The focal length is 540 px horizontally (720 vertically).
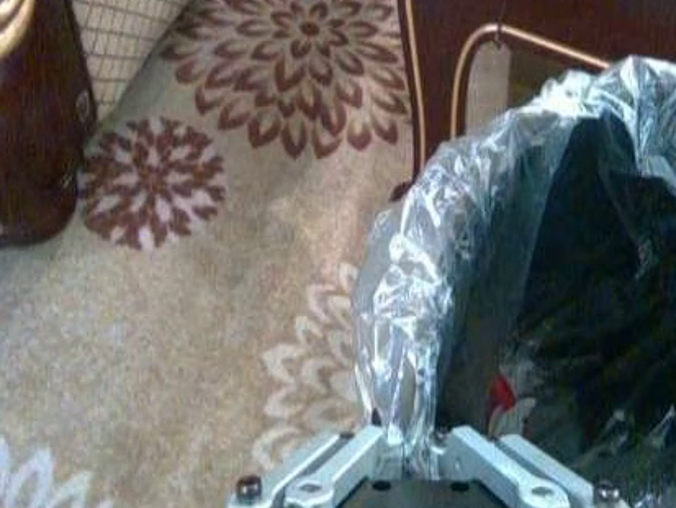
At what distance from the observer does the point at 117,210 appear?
0.80 meters

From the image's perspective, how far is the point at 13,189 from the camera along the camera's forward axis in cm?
66.5

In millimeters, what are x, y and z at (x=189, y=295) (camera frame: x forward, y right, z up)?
(734, -198, -41)

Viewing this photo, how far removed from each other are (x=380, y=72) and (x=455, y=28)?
45.2 cm

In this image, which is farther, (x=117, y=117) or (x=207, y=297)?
(x=117, y=117)

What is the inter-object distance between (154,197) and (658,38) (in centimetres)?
67.8

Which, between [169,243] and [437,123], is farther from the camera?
[169,243]

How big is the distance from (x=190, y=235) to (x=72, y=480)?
0.935 ft

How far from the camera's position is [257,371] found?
0.69 m

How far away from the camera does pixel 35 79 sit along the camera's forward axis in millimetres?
646

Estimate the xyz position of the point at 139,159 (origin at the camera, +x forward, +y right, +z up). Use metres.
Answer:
(0.848, -0.304, 0.110)

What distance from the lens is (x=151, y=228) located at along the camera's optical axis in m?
0.79

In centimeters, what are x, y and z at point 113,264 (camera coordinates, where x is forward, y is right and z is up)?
(74.9, -30.3, -1.0)

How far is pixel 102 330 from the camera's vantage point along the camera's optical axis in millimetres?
696

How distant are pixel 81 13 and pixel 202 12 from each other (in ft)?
1.21

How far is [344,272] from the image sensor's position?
0.78 meters

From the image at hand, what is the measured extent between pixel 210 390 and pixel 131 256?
0.20 meters

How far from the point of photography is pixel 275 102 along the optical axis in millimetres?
947

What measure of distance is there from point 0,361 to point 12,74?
0.25m

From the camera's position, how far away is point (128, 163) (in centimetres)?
84.4

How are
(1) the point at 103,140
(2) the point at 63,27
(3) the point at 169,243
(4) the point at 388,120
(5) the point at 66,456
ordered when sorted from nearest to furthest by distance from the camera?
(5) the point at 66,456
(2) the point at 63,27
(3) the point at 169,243
(1) the point at 103,140
(4) the point at 388,120

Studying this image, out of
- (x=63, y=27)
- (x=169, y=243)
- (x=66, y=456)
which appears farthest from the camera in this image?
(x=169, y=243)

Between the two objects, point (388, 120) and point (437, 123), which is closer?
point (437, 123)
